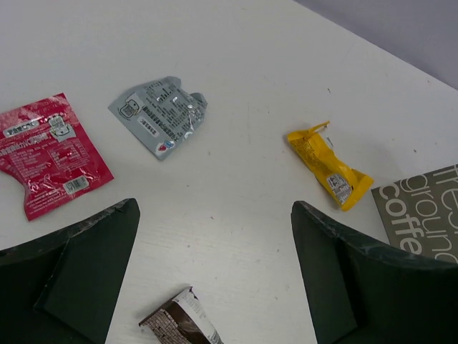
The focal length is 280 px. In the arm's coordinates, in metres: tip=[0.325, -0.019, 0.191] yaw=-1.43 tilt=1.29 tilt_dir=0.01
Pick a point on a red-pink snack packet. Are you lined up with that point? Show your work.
Red-pink snack packet: at (48, 153)
Where the gripper would land if it went straight down: (155, 246)
Gap right in the image ≈ -0.116 m
Gap up in the image ≈ 0.084 m
Image right, in the arm's axes = (cos(yaw), sin(yaw)) = (cos(-1.43), sin(-1.43)) = (0.140, -0.990)
Image up, in the arm's axes = (-sin(yaw), cos(yaw)) = (0.990, 0.140)
Move = gap right × image right + gap up × image up = -0.116 × (0.140, -0.990) + 0.084 × (0.990, 0.140) = (0.067, 0.127) m
Goal = tip + move = (0.325, -0.019) + (0.067, 0.127) = (0.392, 0.108) m
Distance to move = √(0.067² + 0.127²) = 0.144 m
Lined up (within 0.02 m)? 0.144 ≥ 0.02, so no
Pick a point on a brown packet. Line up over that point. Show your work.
Brown packet: at (180, 322)
Where the gripper would land if it went straight down: (155, 246)
Gap right in the image ≈ 0.025 m
Gap up in the image ≈ -0.071 m
Image right, in the arm's axes = (cos(yaw), sin(yaw)) = (cos(-1.43), sin(-1.43)) = (0.140, -0.990)
Image up, in the arm's axes = (-sin(yaw), cos(yaw)) = (0.990, 0.140)
Move = gap right × image right + gap up × image up = 0.025 × (0.140, -0.990) + (-0.071) × (0.990, 0.140) = (-0.067, -0.035) m
Goal = tip + move = (0.325, -0.019) + (-0.067, -0.035) = (0.258, -0.054) m
Distance to move = √((-0.067)² + (-0.035)²) = 0.076 m
Already lined up (within 0.02 m)? 0.076 ≥ 0.02, so no
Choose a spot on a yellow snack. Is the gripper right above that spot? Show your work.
Yellow snack: at (346, 183)
Where the gripper would land if it went straight down: (155, 246)
Gap right in the image ≈ 0.241 m
Gap up in the image ≈ 0.091 m
Image right, in the arm's axes = (cos(yaw), sin(yaw)) = (cos(-1.43), sin(-1.43)) = (0.140, -0.990)
Image up, in the arm's axes = (-sin(yaw), cos(yaw)) = (0.990, 0.140)
Move = gap right × image right + gap up × image up = 0.241 × (0.140, -0.990) + 0.091 × (0.990, 0.140) = (0.124, -0.226) m
Goal = tip + move = (0.325, -0.019) + (0.124, -0.226) = (0.449, -0.245) m
Distance to move = √(0.124² + (-0.226)²) = 0.258 m
Lined up (within 0.02 m)? 0.258 ≥ 0.02, so no
